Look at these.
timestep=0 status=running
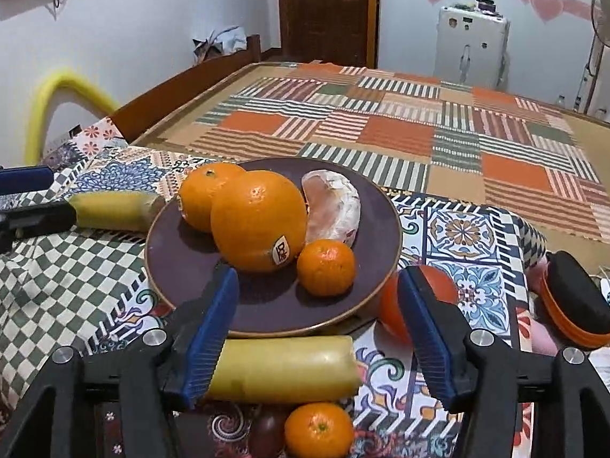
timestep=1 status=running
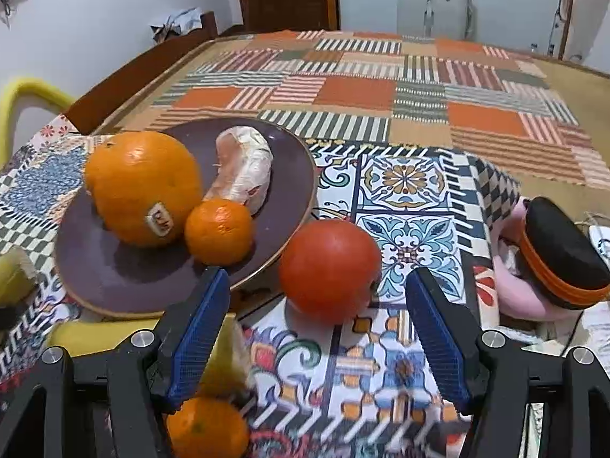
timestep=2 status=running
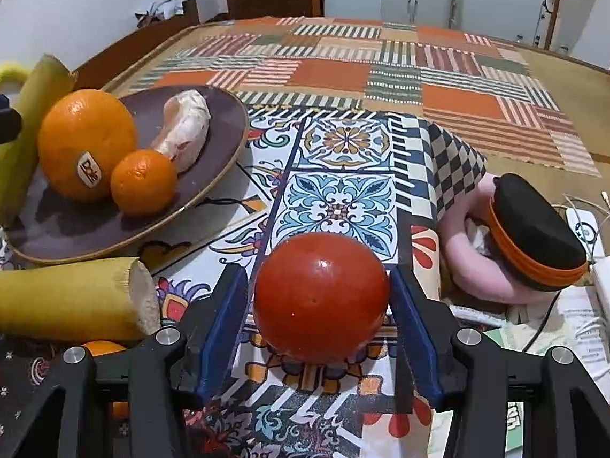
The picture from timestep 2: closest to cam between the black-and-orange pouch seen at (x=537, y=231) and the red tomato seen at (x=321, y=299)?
the red tomato
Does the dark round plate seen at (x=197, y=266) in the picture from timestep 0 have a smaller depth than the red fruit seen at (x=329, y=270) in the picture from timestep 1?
no
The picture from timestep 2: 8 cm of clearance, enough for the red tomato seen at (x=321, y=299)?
yes
